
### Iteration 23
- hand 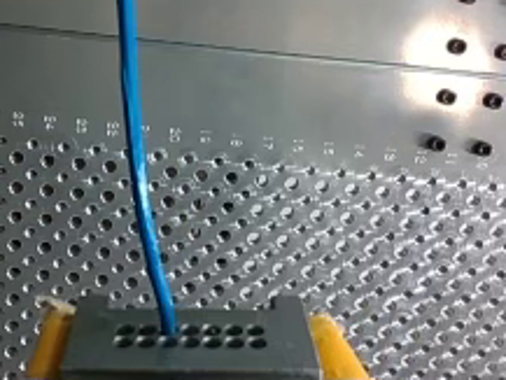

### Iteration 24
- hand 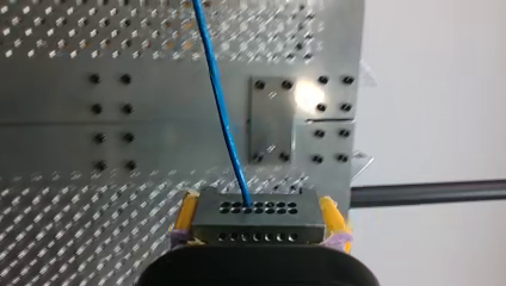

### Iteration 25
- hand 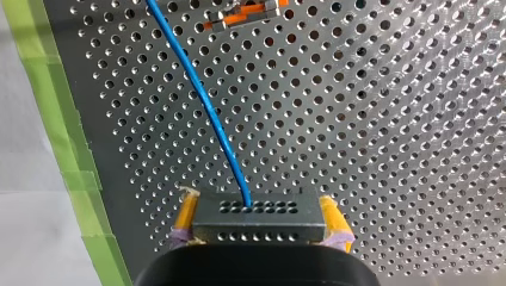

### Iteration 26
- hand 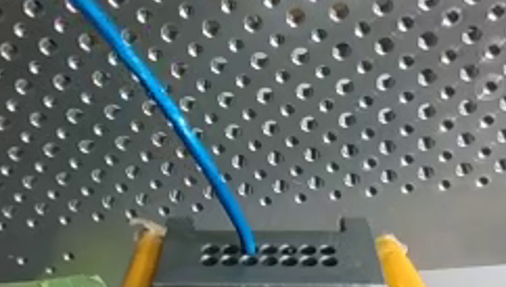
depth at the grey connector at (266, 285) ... 10.8 cm
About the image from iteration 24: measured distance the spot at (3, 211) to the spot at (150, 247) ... 15.9 cm
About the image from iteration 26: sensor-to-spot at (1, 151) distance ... 34.7 cm
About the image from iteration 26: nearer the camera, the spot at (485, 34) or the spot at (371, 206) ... The spot at (485, 34)
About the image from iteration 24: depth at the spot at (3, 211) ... 38.2 cm
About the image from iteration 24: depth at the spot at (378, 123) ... 45.5 cm
